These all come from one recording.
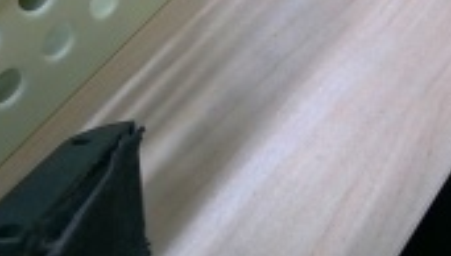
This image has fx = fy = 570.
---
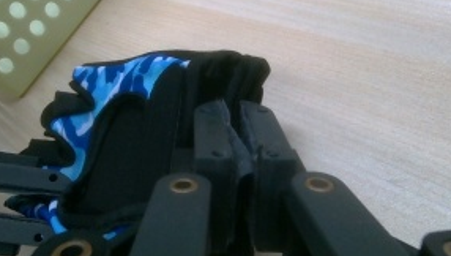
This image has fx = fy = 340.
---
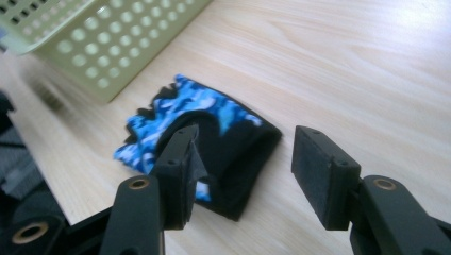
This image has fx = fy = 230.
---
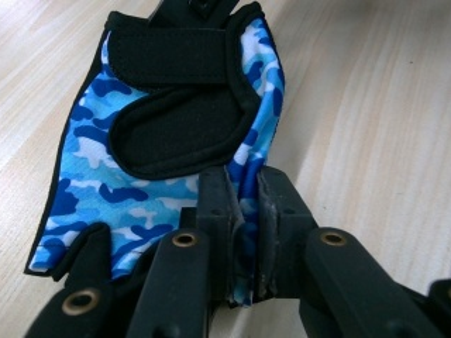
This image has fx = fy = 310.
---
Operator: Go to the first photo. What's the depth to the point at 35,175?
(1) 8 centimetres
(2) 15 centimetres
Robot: (1)
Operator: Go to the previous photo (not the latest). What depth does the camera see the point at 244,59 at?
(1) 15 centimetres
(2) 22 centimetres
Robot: (2)
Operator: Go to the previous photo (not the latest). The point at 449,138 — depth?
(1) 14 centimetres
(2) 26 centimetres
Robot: (1)
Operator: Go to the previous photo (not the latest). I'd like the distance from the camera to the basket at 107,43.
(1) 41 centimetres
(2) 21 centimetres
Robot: (2)
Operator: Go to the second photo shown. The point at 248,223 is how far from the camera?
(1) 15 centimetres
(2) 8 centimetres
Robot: (2)
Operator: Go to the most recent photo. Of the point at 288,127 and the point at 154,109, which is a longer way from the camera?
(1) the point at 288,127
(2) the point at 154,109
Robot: (1)
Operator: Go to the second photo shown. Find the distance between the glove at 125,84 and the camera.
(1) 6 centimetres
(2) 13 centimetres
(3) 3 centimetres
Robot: (2)
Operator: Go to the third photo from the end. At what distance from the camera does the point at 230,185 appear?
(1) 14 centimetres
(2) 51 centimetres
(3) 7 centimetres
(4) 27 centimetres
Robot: (3)
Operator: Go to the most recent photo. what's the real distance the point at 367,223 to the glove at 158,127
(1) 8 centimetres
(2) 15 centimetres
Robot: (1)
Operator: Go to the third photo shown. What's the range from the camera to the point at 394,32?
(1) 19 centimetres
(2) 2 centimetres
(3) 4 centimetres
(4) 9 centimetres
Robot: (1)
